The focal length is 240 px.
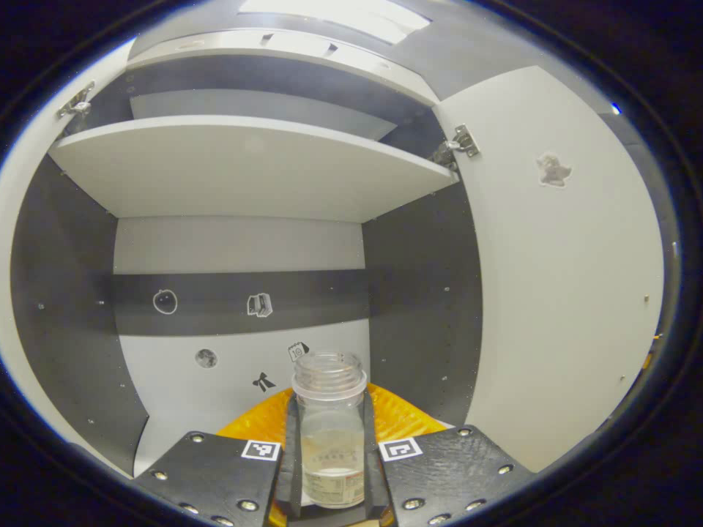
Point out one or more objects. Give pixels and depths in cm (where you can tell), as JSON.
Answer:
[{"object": "clear lidless bottle", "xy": [330, 432]}, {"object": "open cabinet", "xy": [241, 249], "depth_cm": 37.0}]

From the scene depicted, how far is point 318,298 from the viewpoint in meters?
0.43

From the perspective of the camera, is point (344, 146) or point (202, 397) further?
point (202, 397)

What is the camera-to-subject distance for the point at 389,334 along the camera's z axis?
43.7 cm

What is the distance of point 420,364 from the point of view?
36.1 cm

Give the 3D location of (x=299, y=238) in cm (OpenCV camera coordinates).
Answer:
(-9.7, -5.3, 42.8)

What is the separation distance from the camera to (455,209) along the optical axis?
313 mm

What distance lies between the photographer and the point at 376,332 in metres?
0.47

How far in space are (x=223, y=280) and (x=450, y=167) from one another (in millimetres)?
415

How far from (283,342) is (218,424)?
24.3cm

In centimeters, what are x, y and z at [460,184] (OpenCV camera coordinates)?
(16.3, -13.0, 29.7)

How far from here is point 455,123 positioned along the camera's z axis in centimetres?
27.5

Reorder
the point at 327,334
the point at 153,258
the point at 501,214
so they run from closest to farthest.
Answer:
the point at 501,214
the point at 153,258
the point at 327,334

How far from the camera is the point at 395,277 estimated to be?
16.81 inches

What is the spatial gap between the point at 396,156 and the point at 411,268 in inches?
8.55

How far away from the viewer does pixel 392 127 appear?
0.38 m

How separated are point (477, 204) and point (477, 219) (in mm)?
23

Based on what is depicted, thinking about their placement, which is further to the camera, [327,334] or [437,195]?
[327,334]
